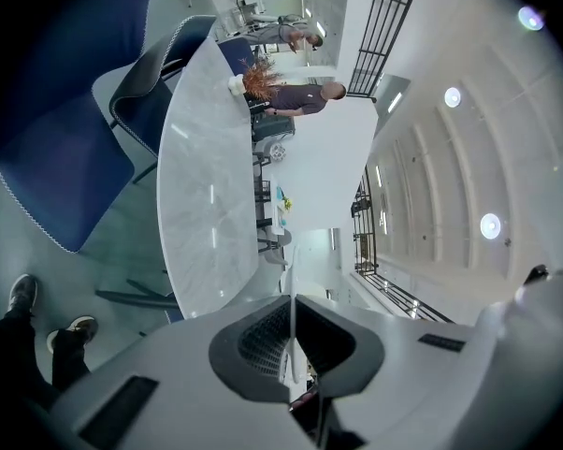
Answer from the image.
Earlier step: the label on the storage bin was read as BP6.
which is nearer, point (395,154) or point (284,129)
point (284,129)
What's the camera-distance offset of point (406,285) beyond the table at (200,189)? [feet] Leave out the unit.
13.8
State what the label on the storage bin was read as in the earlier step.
The label on the storage bin was read as BP6.
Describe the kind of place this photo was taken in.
It is a large, bright indoor space with white walls and a high ceiling with round lights.
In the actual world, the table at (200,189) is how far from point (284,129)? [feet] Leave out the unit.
10.8
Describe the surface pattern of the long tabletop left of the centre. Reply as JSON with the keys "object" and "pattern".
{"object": "tabletop", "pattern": "marbled"}
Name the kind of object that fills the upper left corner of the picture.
It is a blue chair.
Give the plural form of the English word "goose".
Geese
